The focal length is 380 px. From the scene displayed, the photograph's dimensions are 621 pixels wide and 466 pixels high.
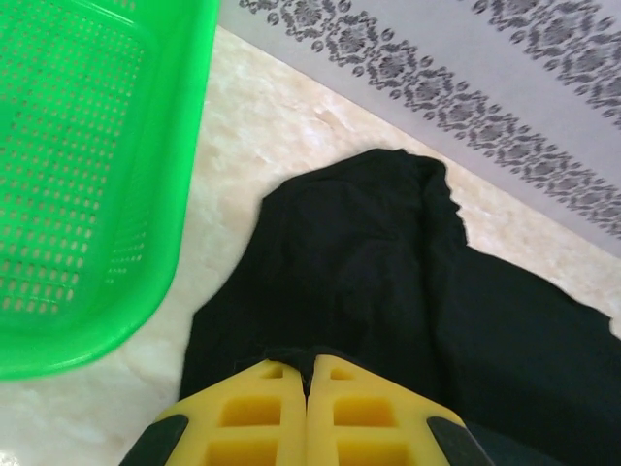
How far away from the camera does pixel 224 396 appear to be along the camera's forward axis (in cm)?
7.1

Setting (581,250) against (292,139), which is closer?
(292,139)

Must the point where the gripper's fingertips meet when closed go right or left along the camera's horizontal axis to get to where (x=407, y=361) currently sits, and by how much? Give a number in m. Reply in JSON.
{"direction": "right", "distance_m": 0.099}

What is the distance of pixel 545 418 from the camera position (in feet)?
1.424

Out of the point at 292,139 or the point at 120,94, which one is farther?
the point at 292,139

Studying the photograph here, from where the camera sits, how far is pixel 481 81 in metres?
0.467

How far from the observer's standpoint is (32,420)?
0.221m

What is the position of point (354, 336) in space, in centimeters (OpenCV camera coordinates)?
(4.6, 9.1, 34.7)

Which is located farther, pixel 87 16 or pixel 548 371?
pixel 548 371

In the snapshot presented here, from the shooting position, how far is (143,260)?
202mm

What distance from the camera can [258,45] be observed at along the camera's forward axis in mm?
460

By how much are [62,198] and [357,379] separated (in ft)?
0.916

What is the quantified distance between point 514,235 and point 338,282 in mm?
366

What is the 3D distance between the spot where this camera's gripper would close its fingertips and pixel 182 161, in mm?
172

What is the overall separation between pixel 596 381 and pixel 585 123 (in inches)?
13.66

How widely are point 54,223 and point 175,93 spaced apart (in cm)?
12.5

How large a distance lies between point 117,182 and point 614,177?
0.676 m

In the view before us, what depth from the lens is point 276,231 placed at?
35.8 centimetres

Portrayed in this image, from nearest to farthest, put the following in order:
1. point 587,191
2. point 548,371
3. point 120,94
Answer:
point 120,94
point 548,371
point 587,191

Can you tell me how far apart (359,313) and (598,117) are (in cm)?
42.1

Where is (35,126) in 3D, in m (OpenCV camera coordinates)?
(-0.205, -0.084, 0.288)

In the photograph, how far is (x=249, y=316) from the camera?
1.019ft

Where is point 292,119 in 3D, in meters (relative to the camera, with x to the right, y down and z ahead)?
(-0.013, -0.134, 0.440)

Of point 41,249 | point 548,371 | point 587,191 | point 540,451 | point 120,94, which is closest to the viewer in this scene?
point 41,249

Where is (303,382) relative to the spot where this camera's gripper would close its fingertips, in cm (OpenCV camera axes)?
(-0.1, -0.5, -1.7)

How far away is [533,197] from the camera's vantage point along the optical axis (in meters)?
0.628

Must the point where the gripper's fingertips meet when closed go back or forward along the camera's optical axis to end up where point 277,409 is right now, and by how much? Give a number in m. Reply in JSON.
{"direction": "back", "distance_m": 0.023}
